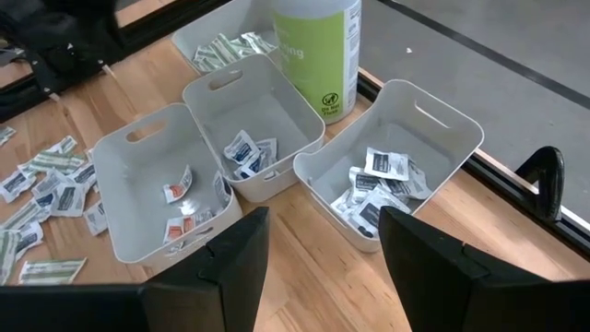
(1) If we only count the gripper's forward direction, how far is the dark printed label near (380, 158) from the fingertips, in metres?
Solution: 0.286 m.
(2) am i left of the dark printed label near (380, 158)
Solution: Yes.
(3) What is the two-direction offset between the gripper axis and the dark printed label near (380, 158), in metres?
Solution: 0.097 m right / 0.076 m down.
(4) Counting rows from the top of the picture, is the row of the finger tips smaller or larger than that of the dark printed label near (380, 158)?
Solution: Larger.
